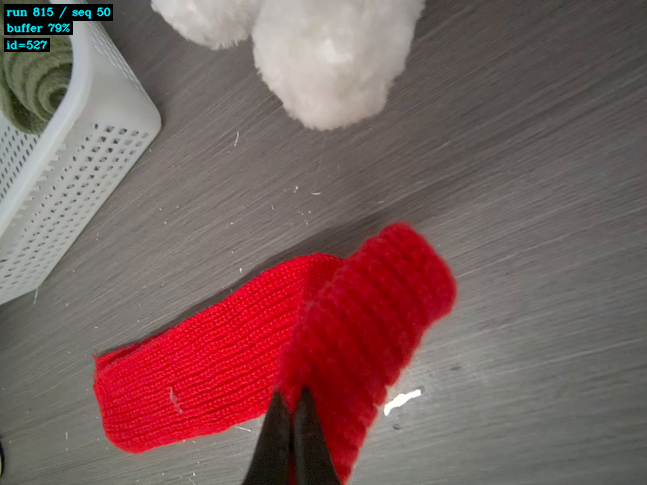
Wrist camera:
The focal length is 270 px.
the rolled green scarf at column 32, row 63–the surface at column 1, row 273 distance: 0.186m
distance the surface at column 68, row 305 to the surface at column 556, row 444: 0.501m
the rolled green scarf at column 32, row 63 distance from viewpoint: 0.209m
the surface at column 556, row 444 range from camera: 0.192m
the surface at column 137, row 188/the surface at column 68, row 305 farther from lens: the surface at column 68, row 305
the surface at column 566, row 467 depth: 0.191m
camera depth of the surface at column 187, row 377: 0.248m
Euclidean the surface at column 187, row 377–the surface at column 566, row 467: 0.294m
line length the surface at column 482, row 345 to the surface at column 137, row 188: 0.343m
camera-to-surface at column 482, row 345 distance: 0.201m
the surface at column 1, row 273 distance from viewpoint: 0.239m
